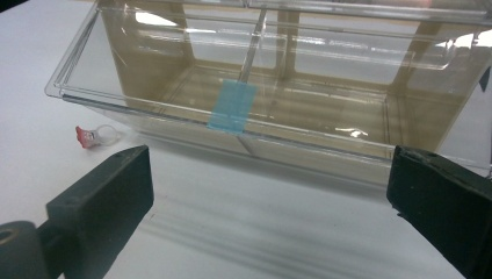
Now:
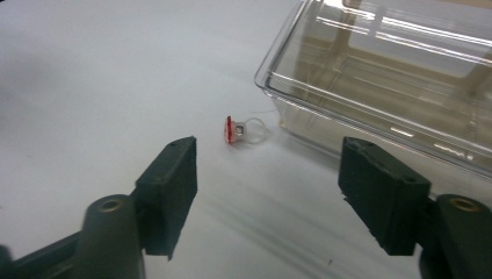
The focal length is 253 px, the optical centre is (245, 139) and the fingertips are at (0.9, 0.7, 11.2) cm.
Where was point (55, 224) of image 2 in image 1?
out of view
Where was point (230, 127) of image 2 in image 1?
[80, 134]
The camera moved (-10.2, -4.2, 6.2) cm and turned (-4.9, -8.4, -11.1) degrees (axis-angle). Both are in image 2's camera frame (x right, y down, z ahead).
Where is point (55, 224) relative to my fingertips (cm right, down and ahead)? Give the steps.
In image 1: out of view, so can't triangulate
Depth ≈ 16.8 cm
Right of the camera ≈ -12.8 cm
Down from the camera ≈ 5.8 cm
From the fingertips = (right, down, depth) - fingertips = (-12.8, 5.8, 16.8) - (0.9, 0.7, 11.2) = (-13.7, 5.1, 5.6) cm
Would closing now pinch that exact spot? no
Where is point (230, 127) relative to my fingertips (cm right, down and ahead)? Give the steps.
In image 1: (80, 134)
Lens distortion: small
With the camera's turn undone = (80, 134) rotated by (4.9, 8.4, 11.1) degrees = (133, 87)
Parallax in x = 133 - 230 = -97 px
Pixels from centre = 133 - 245 = -112 px
Depth = (focal length × move right - pixels from centre × move ahead) / parallax = (253 × (-10.2) - (-112) × 6.2) / (-97) = (-2580.6 - (-694.4)) / (-97) = -1886.2 / (-97) = 19.4 cm
Right of the camera = (x - centre x) × depth / focal length = (230 - 245) × 19.4 / 253 = -1.2 cm
Down from the camera = (y - centre y) × depth / focal length = (127 - 139) × 19.4 / 253 = -0.9 cm
From the fingertips = (right, down, depth) - fingertips = (-1.2, -0.9, 19.4) - (0.9, 0.7, 11.2) = (-2.1, -1.6, 8.2) cm
Would closing now pinch that exact spot? no
